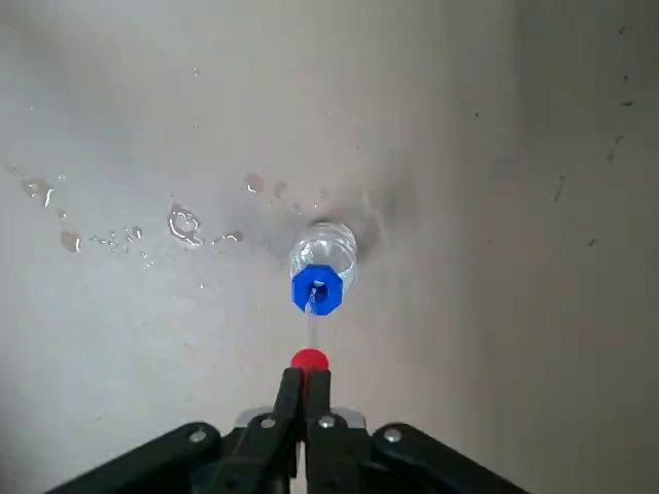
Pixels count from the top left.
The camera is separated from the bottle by 30.0 cm.
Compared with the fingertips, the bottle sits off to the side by 0.3 cm right.
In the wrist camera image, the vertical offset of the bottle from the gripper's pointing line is 3.5 cm up.
